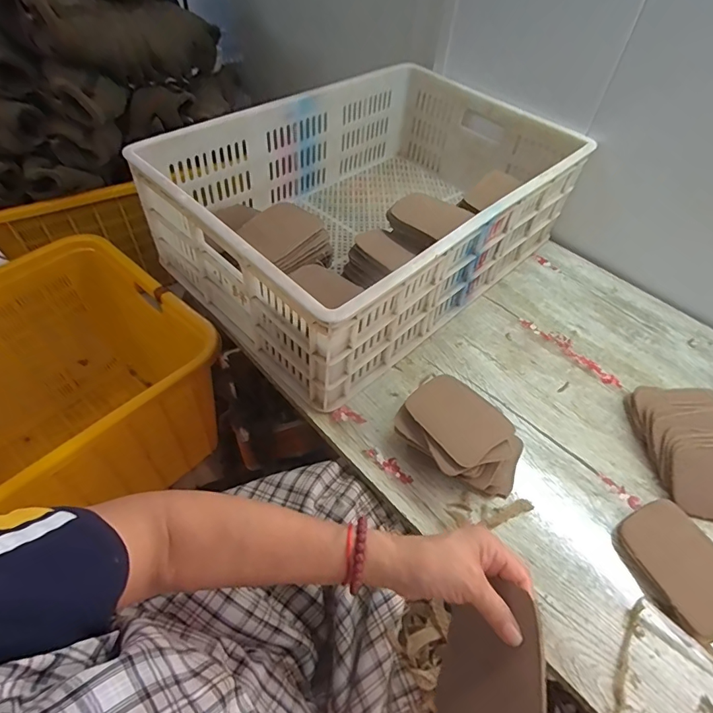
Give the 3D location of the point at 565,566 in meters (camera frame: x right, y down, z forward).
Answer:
(0.224, 0.225, 0.482)

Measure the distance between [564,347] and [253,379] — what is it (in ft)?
2.104

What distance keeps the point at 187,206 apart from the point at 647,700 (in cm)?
70.0

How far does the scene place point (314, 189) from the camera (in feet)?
3.027

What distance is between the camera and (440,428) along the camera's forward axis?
0.516 m

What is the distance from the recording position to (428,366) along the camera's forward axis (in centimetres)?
65.3

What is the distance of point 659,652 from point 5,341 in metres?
1.337

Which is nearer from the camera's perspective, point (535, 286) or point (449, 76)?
point (535, 286)

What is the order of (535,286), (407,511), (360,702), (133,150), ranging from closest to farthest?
(360,702)
(407,511)
(133,150)
(535,286)

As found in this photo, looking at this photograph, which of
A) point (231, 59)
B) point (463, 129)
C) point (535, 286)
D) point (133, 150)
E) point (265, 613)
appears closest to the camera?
point (265, 613)

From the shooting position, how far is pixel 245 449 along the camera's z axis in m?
0.998

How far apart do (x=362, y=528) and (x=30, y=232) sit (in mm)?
1362

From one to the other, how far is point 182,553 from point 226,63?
172.2 cm

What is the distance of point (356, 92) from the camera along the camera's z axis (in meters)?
0.858

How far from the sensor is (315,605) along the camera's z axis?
1.566ft

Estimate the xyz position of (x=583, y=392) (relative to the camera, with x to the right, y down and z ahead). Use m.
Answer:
(0.323, 0.051, 0.640)

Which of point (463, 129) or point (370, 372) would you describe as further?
point (463, 129)

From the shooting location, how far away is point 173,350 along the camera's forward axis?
1.412m

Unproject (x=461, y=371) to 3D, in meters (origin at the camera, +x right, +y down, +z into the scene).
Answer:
(0.152, 0.022, 0.652)

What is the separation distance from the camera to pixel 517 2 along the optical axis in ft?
2.712

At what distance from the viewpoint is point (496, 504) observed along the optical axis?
1.711ft

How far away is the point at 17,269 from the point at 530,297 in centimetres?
109.2
